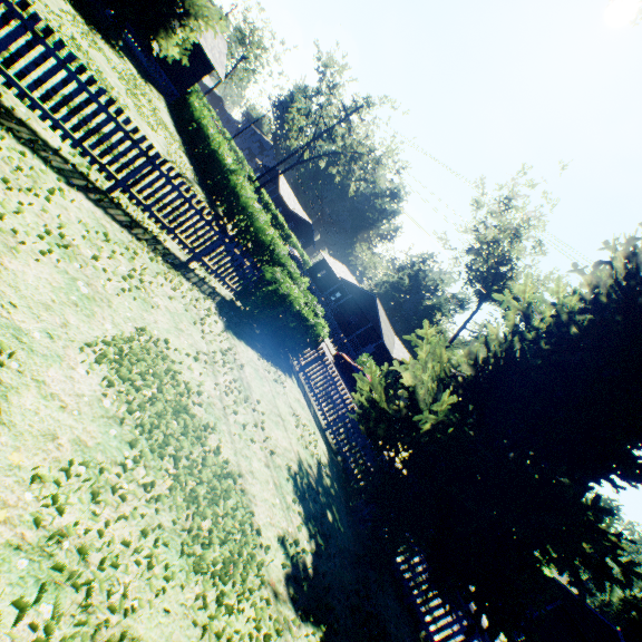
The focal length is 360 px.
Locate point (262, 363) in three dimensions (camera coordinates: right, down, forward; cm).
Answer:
(-167, 121, 1012)

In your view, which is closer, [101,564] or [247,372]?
[101,564]

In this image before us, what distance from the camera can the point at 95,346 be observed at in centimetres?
435

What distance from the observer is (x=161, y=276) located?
24.0 ft

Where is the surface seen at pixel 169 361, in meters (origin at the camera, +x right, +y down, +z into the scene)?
(-2.44, 0.65, 5.70)

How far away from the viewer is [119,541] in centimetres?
320

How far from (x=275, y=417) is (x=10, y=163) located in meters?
6.77

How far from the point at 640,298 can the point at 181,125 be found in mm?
27453

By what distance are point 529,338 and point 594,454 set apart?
270 cm

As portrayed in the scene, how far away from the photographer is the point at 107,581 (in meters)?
2.91

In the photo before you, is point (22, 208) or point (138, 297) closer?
point (22, 208)

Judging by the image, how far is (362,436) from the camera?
1171 centimetres

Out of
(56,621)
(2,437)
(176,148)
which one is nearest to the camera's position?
(56,621)

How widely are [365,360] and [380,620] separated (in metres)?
23.7

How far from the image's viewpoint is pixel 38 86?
5.78m

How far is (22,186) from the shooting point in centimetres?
485

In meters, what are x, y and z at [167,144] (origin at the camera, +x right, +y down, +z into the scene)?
(-7.35, -8.47, 16.78)

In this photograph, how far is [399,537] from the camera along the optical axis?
6.97 meters

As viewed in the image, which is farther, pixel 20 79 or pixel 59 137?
pixel 59 137

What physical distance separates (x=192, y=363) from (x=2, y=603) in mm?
4262

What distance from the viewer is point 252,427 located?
7076mm

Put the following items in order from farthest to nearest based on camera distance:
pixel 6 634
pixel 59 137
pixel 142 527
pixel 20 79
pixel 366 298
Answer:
pixel 366 298, pixel 59 137, pixel 20 79, pixel 142 527, pixel 6 634

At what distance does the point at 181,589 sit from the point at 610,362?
26.3 feet
